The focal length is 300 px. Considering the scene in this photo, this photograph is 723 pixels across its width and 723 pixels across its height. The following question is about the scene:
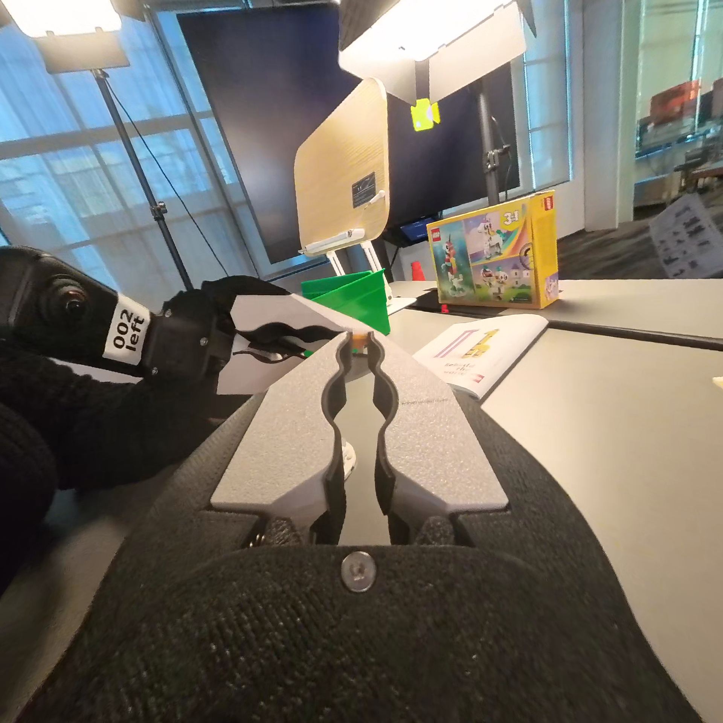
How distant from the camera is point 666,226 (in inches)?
67.87

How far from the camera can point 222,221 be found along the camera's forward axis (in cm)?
266.6

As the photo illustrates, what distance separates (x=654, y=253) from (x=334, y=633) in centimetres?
392.9

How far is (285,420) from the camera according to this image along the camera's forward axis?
8.6 cm

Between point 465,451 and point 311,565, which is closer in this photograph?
point 311,565

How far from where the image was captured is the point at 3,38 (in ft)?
6.422

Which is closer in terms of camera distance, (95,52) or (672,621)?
(672,621)

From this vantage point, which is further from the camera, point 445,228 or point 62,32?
point 62,32

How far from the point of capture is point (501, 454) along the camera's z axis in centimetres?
7.5

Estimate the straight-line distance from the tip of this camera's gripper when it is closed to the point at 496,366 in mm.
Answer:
189

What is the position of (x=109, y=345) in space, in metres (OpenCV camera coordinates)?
(-0.143, -0.009, 0.172)

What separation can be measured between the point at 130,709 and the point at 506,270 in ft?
1.583

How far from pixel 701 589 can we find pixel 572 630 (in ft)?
0.437

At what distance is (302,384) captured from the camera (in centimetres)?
10.0

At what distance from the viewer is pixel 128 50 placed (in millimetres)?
2188

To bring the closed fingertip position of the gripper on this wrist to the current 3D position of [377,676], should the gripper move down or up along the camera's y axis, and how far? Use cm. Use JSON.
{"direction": "down", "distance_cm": 5.5}

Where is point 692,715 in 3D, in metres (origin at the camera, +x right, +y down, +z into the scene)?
(0.044, 0.047, 0.040)

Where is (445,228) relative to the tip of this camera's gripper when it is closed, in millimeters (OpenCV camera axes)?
(136, -201, 336)

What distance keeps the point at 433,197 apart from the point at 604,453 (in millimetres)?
1907

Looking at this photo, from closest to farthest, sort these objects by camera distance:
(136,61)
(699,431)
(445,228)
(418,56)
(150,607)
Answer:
(150,607)
(699,431)
(445,228)
(418,56)
(136,61)

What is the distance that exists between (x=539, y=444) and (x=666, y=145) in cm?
618.8

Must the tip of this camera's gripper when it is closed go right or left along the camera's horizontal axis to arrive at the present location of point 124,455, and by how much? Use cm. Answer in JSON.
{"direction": "left", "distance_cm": 22.9}

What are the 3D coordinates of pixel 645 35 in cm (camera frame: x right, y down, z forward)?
(354.9, -407.6, 378.9)

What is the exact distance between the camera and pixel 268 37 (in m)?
1.298

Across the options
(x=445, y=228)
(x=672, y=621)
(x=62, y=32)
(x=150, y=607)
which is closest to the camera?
(x=150, y=607)

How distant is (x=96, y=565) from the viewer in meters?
0.220
